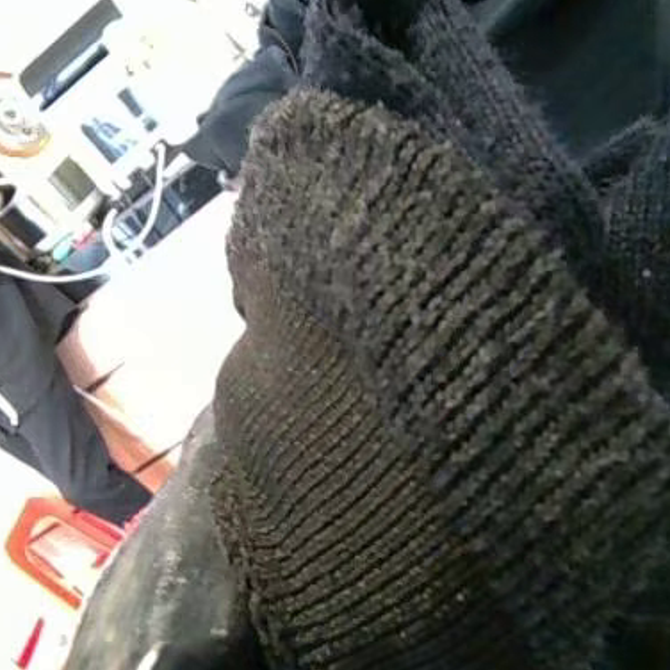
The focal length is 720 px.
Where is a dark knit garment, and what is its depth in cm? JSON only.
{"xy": [462, 478], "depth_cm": 5.5}
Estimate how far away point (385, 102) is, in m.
0.060
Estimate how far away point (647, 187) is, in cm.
5.9
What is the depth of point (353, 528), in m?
0.057
